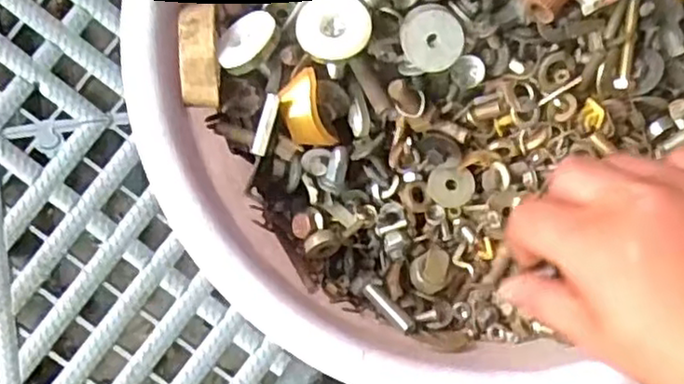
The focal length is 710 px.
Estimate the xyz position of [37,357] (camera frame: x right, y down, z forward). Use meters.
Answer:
(-0.195, 0.106, 0.454)

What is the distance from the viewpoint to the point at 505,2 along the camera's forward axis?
0.34 m

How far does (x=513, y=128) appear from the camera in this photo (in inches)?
14.45

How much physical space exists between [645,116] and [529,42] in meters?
0.08

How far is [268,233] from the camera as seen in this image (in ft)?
1.29

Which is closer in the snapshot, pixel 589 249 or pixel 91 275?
pixel 589 249

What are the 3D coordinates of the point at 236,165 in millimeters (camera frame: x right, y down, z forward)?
(-61, -15, 410)

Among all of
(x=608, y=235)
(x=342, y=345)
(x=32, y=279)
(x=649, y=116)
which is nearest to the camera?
(x=608, y=235)

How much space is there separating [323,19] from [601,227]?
6.08 inches

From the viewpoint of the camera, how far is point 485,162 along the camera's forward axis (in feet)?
1.23

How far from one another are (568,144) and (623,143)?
0.03m

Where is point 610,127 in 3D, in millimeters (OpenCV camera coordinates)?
(137, -33, 361)

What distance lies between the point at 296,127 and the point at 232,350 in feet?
0.59

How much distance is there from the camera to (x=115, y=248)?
0.46 metres

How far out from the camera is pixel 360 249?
0.39 metres

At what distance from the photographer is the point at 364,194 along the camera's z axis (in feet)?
1.25

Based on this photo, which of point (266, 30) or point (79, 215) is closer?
point (266, 30)

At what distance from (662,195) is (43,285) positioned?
37.3 centimetres

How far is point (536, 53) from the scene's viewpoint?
0.35 m

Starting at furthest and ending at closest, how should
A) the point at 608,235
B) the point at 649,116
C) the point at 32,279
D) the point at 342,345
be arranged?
the point at 32,279, the point at 649,116, the point at 342,345, the point at 608,235

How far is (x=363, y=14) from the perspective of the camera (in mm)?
330

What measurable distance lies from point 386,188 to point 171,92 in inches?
4.80

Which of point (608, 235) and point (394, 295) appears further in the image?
point (394, 295)
